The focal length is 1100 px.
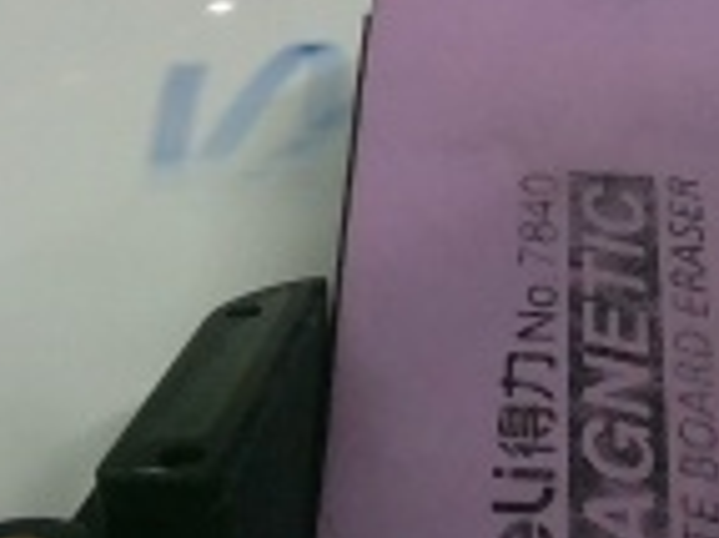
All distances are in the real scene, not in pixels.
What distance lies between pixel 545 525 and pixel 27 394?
73 mm

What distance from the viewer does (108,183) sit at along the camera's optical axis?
14.6 cm

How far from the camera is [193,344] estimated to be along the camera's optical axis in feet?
0.290

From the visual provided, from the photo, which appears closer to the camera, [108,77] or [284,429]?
[284,429]

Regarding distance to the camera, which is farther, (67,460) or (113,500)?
(67,460)

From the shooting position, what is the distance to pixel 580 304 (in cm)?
9.0

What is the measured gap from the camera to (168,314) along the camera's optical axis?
0.136 m

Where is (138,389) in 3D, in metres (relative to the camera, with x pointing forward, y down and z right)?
(0.132, 0.014, -0.025)

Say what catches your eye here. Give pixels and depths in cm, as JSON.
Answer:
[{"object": "faint blue marker scribble", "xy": [263, 103], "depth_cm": 15.1}, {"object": "purple rectangular magnetic whiteboard eraser", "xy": [590, 455], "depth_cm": 8.3}]

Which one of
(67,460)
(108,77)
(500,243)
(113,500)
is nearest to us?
(113,500)

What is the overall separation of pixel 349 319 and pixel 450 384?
0.40 inches

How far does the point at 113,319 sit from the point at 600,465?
7.2 cm

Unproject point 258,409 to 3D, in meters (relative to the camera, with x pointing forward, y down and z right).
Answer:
(0.077, 0.010, -0.007)

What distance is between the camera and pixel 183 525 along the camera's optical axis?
69 millimetres

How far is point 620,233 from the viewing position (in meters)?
0.093

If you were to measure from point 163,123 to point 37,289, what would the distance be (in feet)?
0.092

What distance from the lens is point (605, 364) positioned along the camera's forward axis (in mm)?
87

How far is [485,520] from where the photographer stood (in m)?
0.081
